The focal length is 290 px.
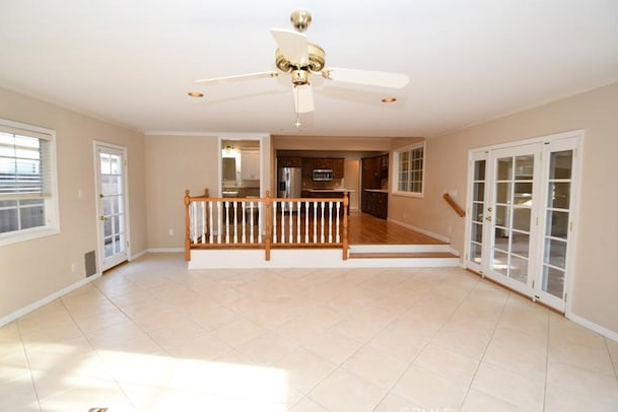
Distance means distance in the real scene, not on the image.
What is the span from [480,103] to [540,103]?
66 cm

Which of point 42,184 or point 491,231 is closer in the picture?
point 42,184

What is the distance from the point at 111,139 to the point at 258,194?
4324mm

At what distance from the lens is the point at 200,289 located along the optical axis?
3851mm

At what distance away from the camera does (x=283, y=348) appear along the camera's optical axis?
252 centimetres

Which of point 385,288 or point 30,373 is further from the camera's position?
point 385,288

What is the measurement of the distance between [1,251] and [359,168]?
991 centimetres

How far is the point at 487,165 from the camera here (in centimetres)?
433

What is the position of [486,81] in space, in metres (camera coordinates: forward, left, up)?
(2.77, -1.71, 1.20)

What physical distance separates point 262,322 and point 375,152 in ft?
24.3

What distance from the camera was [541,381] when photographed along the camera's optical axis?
2.14m

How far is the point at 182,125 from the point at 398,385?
194 inches

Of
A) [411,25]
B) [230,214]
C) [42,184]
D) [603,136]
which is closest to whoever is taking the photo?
[411,25]

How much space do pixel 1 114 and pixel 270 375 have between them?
11.8ft

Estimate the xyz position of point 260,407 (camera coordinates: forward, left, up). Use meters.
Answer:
(1.88, 0.32, -1.32)

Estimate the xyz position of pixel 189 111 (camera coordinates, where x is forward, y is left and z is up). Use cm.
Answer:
(401, 168, 133)

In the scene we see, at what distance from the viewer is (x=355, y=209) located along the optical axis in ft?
36.4

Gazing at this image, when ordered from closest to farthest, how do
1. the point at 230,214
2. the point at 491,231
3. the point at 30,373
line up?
the point at 30,373
the point at 491,231
the point at 230,214

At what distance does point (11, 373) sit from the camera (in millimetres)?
2147

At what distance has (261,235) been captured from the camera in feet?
18.0

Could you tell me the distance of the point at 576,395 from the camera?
2.01 metres

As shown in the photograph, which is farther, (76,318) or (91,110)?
(91,110)

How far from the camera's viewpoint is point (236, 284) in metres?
4.05
